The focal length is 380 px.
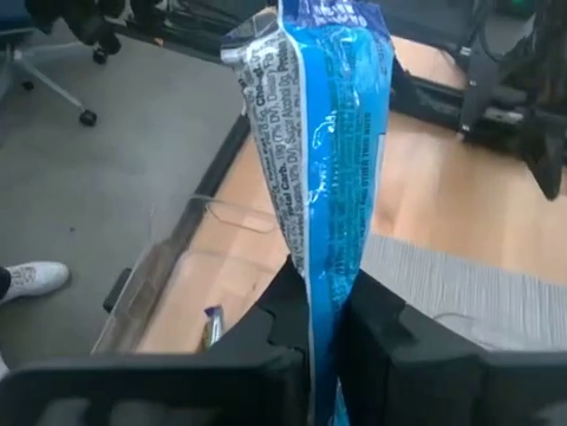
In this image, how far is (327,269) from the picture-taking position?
80 millimetres

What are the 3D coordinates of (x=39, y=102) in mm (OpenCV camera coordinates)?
(-1020, -462, 1558)

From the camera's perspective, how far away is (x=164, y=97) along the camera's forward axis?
164.3 centimetres

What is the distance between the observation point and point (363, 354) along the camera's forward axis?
0.070 meters

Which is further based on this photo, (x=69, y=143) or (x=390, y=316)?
(x=69, y=143)

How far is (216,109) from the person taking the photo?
1.636 metres

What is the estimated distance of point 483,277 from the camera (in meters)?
0.484

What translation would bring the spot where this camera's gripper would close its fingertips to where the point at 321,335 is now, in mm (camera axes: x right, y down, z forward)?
(0, 8, -27)

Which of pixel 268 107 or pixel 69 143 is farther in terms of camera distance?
pixel 69 143

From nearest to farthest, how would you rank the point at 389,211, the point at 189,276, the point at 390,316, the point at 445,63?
the point at 390,316
the point at 189,276
the point at 389,211
the point at 445,63

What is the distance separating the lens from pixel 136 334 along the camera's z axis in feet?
1.329

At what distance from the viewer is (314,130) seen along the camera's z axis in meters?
0.072

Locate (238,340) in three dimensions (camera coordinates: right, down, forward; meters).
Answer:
(-0.007, 0.020, 0.061)

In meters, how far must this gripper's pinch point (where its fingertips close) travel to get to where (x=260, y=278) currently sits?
0.350

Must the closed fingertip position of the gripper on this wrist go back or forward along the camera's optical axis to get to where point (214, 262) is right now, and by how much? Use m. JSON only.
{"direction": "forward", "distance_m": 0.349}

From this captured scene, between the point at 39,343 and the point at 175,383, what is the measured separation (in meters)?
1.323

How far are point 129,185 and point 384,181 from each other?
3.659 ft

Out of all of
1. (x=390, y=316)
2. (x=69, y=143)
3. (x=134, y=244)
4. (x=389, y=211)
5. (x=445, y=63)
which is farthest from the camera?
(x=69, y=143)

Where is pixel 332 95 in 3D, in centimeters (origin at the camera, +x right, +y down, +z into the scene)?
(0.9, -2.2, 7.1)

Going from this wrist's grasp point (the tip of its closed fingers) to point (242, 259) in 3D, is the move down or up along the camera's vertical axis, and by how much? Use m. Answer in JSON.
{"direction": "down", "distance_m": 0.038}

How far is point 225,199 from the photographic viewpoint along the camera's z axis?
0.506 m

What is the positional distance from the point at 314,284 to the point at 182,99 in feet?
5.589

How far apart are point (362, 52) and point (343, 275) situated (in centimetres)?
4.4

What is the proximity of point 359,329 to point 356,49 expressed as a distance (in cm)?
5.3

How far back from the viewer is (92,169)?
4.659 feet

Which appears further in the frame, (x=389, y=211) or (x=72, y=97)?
(x=72, y=97)

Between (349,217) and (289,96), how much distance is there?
0.087ft
